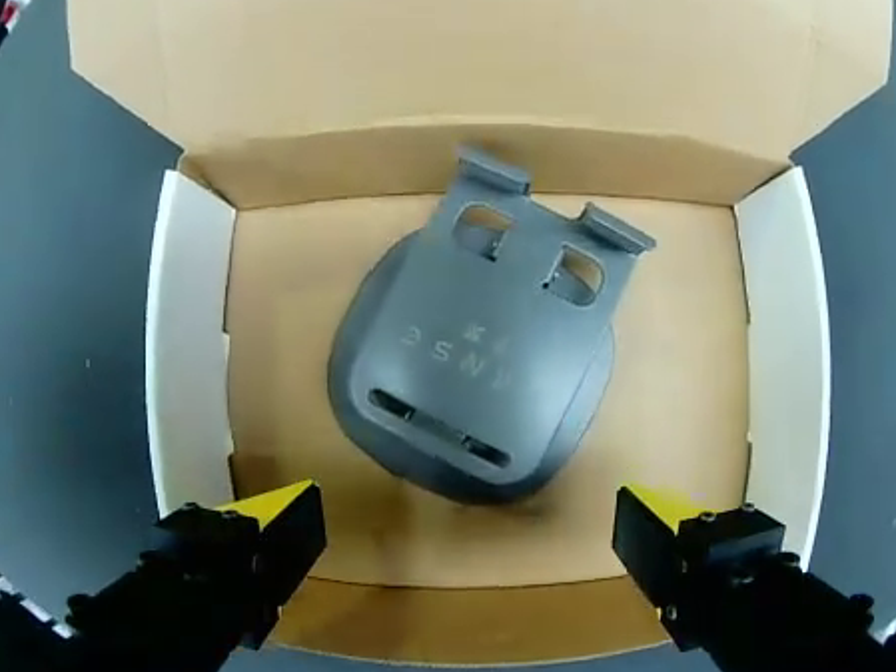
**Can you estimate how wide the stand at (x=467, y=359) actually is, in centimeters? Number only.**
7.9

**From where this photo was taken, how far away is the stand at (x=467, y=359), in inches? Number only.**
4.2

